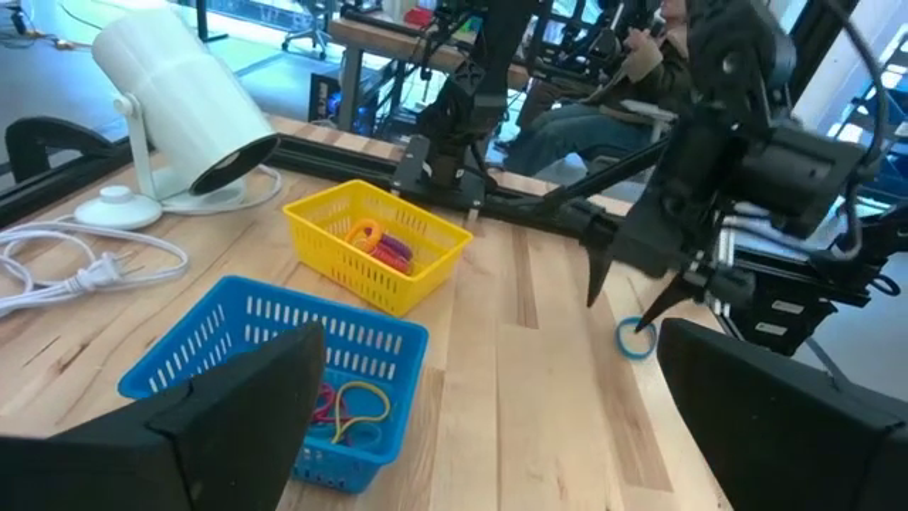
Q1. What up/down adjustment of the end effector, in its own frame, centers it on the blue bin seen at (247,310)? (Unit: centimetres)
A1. Down 9.4 centimeters

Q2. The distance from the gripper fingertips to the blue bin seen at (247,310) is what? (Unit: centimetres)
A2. 28.0 centimeters

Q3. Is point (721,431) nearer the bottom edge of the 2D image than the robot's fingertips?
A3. Yes

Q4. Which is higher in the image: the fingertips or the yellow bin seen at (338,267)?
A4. The yellow bin seen at (338,267)

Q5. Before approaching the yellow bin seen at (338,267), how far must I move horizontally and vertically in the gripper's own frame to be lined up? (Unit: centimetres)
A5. Left 12.0 centimeters, down 9.6 centimeters

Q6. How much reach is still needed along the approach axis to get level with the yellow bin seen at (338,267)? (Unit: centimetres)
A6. 29.8 centimeters

